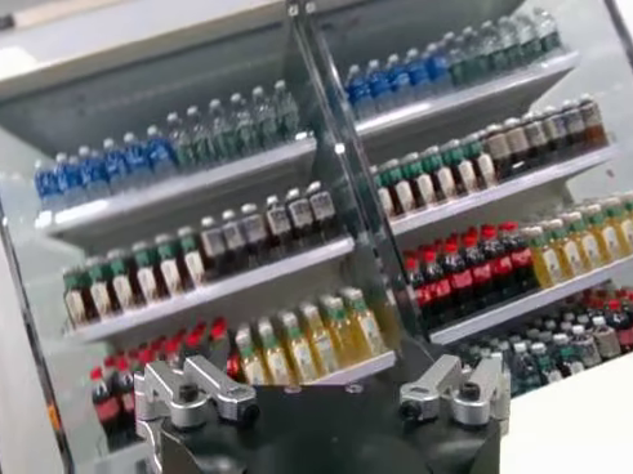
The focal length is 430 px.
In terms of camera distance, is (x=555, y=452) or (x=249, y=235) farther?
(x=249, y=235)

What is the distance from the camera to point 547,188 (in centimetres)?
179.4

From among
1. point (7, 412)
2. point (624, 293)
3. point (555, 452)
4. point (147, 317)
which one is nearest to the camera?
point (555, 452)

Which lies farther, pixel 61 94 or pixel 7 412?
pixel 7 412

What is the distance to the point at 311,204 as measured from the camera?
1325mm

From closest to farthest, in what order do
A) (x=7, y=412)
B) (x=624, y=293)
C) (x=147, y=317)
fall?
1. (x=147, y=317)
2. (x=624, y=293)
3. (x=7, y=412)

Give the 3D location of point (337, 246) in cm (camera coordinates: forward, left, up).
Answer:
(128.9, -6.0, -3.0)

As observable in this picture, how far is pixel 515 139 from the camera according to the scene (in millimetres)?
1446

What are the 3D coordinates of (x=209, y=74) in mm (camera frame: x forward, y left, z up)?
(1424, 364, 551)

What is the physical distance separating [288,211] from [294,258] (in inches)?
5.76

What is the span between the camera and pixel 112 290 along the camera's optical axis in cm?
120.5

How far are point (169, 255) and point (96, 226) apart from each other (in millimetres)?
328

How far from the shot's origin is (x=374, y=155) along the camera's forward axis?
1589 millimetres

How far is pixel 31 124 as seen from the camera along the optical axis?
4.281 feet

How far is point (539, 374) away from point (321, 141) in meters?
0.958

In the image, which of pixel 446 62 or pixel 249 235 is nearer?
pixel 249 235

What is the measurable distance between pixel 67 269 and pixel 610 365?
127.0 cm

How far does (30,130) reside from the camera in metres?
1.325

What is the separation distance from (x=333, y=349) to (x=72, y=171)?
99.3 cm

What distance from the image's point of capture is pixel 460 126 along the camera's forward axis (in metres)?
1.666

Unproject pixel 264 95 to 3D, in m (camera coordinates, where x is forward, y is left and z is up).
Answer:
(1.395, 0.171, 0.462)

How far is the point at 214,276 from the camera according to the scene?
1.260 meters

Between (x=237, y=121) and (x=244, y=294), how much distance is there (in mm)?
596
